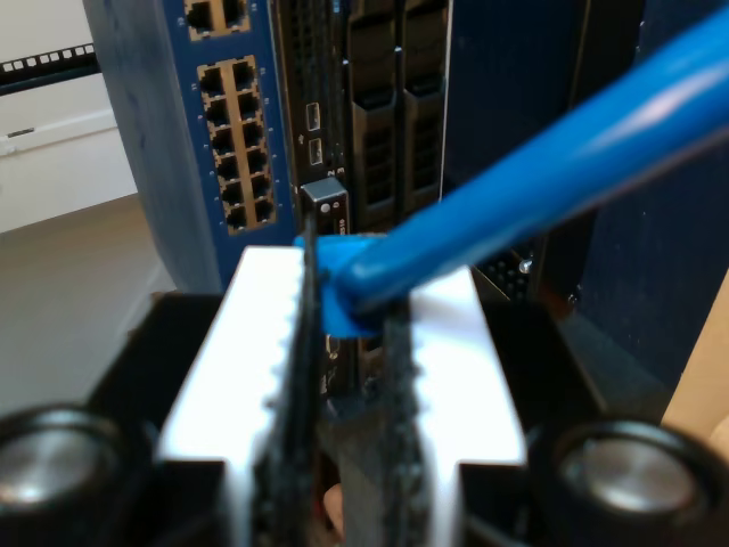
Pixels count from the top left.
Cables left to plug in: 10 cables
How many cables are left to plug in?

There are 10 cables left to plug in.

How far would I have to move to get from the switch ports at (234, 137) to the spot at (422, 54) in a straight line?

10.0 centimeters

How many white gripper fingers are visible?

Two white gripper fingers are visible.

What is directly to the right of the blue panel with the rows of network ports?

A black equipment panel is directly to the right of the blue panel.

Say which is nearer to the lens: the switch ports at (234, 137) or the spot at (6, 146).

The switch ports at (234, 137)

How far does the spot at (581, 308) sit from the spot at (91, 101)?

199.4 centimeters

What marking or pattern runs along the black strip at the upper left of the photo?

A row of small, light, evenly spaced rectangles runs along the black strip.

